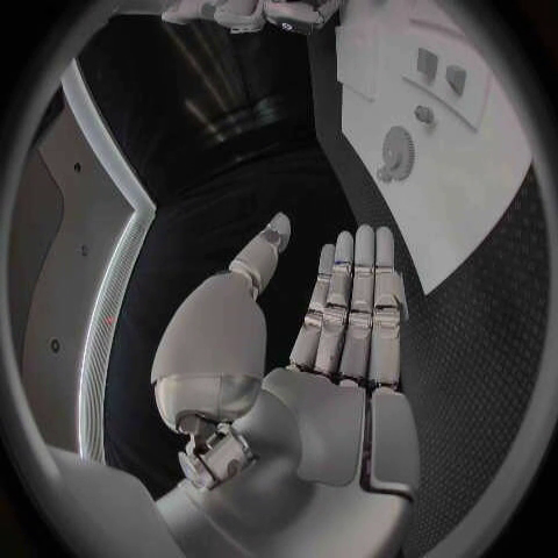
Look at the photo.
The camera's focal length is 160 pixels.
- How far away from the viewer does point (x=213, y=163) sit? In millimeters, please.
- around 1022 millimeters
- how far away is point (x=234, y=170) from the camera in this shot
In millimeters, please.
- around 1139 millimeters
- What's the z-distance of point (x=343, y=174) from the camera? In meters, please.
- around 0.383 meters
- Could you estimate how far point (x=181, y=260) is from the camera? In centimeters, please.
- around 98.2 centimeters
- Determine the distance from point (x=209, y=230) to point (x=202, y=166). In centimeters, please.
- around 43.4 centimeters
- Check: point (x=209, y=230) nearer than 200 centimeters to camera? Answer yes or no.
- yes
